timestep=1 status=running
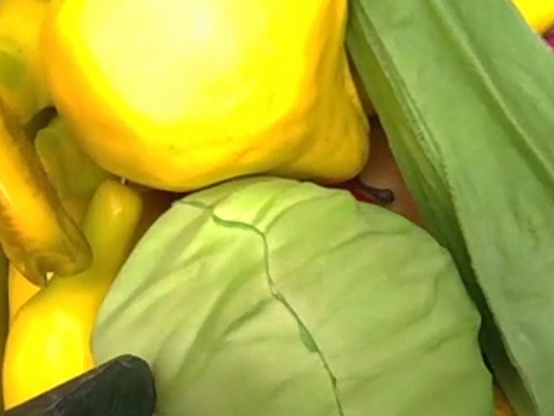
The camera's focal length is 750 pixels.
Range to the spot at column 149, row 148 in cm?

16.4

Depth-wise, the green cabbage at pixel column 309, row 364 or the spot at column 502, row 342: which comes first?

green cabbage at pixel column 309, row 364

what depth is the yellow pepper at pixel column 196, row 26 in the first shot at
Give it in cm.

15.8

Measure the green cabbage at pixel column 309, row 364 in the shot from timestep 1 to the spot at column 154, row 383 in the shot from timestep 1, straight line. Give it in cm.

3.3

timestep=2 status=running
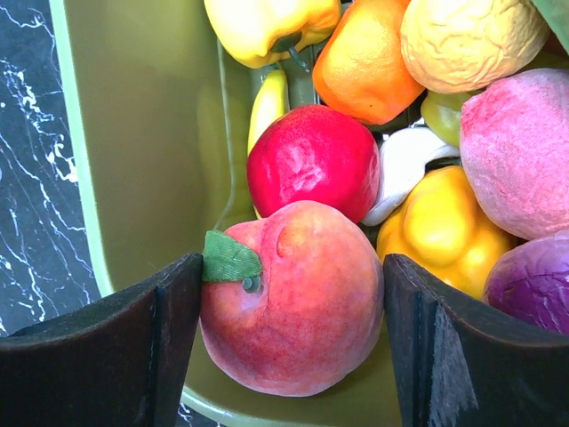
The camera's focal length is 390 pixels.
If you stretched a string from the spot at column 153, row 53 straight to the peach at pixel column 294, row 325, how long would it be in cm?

15.3

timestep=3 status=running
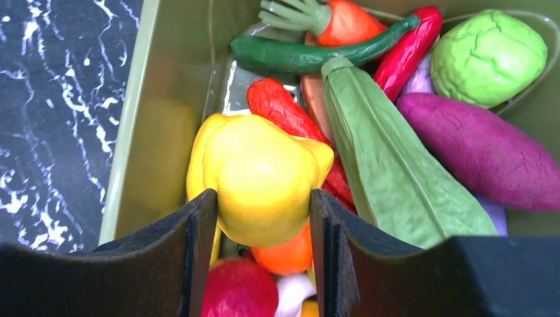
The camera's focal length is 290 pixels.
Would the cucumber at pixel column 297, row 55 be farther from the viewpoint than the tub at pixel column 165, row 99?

yes

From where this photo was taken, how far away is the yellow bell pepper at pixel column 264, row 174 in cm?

13.1

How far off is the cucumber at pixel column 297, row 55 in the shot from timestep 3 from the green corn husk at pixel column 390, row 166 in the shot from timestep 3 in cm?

12.2

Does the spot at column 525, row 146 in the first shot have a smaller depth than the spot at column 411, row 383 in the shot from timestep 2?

no

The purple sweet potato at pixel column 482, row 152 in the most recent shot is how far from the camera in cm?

17.6

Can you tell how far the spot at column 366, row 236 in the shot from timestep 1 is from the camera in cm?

15.4

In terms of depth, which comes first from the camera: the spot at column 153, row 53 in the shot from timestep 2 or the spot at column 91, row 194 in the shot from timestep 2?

spot at column 91, row 194 in the shot from timestep 2

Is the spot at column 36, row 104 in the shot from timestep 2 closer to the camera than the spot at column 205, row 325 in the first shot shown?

no

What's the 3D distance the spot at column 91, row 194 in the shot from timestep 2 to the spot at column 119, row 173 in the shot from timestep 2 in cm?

1.7

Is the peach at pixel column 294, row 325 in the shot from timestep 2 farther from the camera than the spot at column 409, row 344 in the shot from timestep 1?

no

